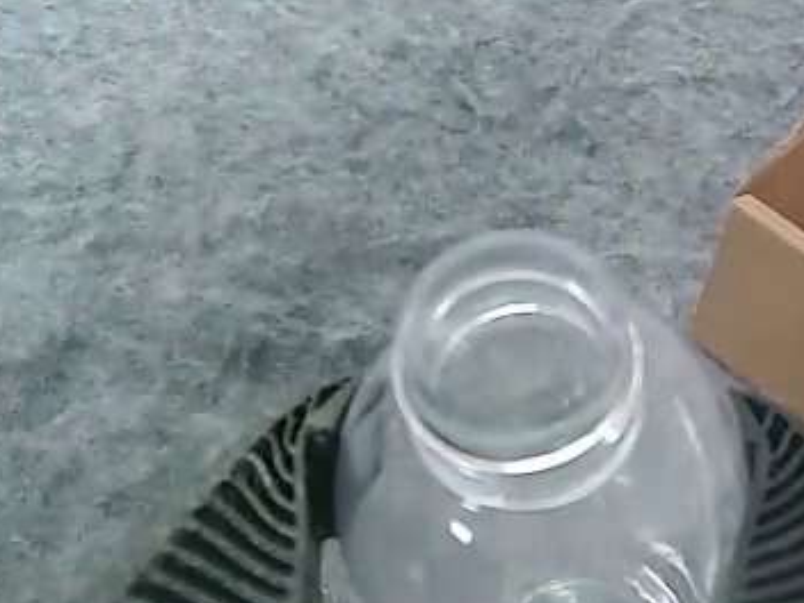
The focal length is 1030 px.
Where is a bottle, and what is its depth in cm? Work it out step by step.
Position in the image: (540, 480)
Opposite edges: (336, 487), (743, 487)
Span in the image = 743 - 336 = 407 px
Actual span ≈ 4.6 cm
Depth = focal length · actual span / span in the image = 1030 · 4.6 / 407 = 11.6 cm
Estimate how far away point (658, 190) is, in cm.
29.4
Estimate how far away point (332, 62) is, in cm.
31.6
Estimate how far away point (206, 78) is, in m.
0.305
